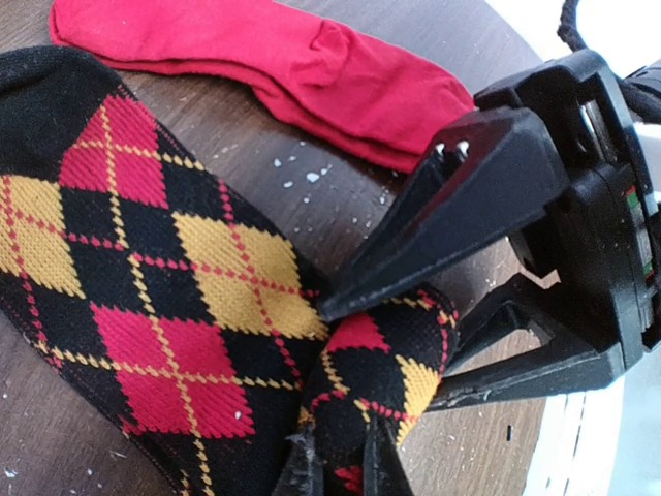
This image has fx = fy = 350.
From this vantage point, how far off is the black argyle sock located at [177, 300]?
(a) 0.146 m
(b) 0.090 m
b
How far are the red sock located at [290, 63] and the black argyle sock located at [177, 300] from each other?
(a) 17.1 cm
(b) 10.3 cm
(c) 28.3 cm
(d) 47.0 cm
b
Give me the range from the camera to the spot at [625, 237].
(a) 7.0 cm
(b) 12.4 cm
a
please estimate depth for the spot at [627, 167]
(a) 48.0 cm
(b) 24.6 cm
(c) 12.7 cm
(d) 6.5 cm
d
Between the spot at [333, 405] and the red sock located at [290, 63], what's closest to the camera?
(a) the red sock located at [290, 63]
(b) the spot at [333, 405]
b
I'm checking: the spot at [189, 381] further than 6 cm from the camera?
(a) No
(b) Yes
b
